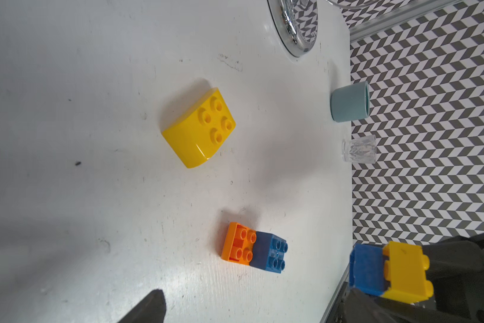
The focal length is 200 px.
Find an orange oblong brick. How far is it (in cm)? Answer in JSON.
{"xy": [240, 238], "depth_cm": 18.6}
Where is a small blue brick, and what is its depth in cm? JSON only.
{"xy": [270, 246], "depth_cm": 19.4}
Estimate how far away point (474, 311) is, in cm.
14.5
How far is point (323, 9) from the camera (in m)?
0.445
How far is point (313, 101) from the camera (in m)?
0.391
